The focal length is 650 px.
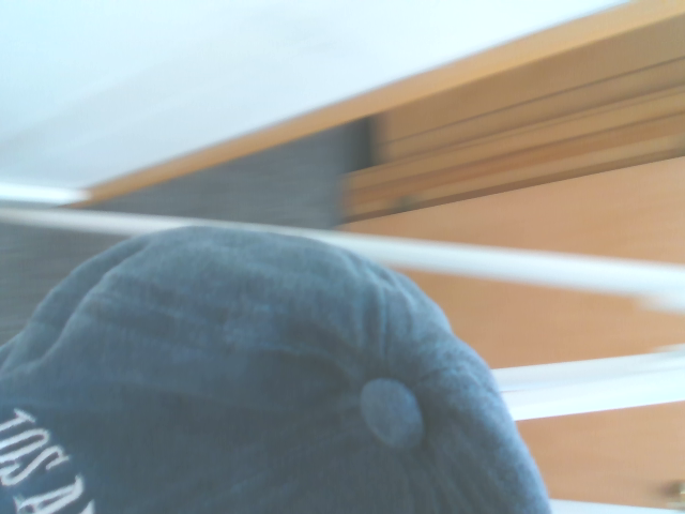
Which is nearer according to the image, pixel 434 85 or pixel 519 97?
pixel 434 85

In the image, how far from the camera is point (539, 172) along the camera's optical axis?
5.052 feet

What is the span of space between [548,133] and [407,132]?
1.272ft

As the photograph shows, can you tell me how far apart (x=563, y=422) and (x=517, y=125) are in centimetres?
69.7

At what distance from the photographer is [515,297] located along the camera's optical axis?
4.752ft

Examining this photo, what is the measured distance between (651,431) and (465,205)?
25.51 inches

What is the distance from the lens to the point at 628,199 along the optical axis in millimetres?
1373

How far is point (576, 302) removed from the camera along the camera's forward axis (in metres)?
1.372

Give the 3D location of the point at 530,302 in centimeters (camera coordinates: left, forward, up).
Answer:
(-40.9, 142.8, -11.3)

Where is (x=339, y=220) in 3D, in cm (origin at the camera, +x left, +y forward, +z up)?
(1.2, 185.9, 8.9)

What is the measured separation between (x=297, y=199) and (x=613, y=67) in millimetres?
810

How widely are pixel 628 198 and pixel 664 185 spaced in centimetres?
7.1

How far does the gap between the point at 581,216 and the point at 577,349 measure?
0.293 meters

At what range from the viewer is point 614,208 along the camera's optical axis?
54.73 inches

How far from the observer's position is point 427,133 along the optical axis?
1729 mm

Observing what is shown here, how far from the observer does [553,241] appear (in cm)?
146.7

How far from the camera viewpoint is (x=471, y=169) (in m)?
1.645

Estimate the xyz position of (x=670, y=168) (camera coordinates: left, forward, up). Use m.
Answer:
(-0.663, 1.330, 0.167)

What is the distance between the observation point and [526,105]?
1.572 metres

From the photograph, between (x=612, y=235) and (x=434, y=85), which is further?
(x=612, y=235)

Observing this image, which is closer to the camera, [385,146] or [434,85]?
[434,85]
